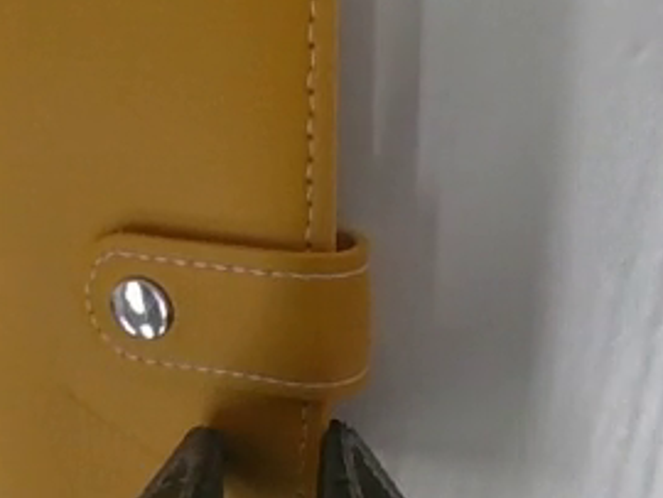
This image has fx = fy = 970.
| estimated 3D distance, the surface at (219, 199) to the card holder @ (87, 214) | 2.0 centimetres. |
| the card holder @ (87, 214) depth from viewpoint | 13.3 centimetres. |
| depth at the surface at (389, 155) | 13.5 centimetres. |
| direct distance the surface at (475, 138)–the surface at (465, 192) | 0.8 centimetres. |
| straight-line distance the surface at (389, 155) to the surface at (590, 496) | 5.9 centimetres. |
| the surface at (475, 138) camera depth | 13.3 centimetres. |
